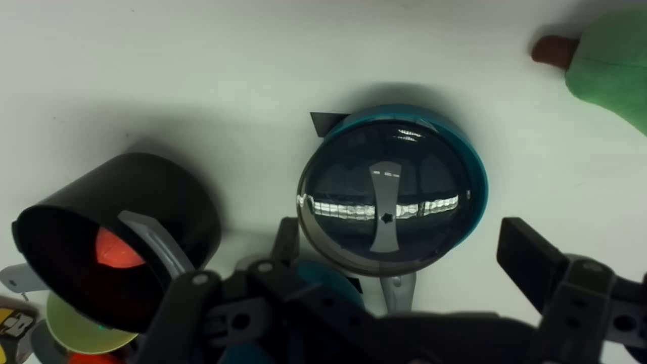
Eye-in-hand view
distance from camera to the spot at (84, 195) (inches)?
8.7 in
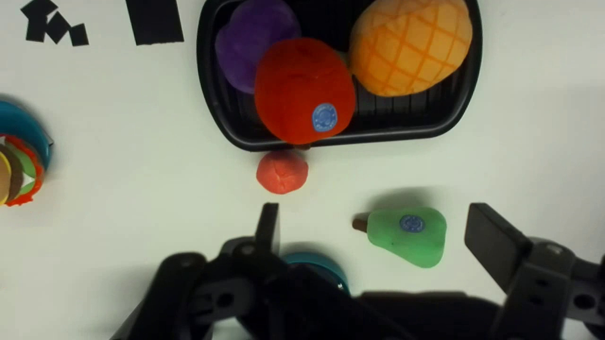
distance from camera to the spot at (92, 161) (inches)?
15.8 in
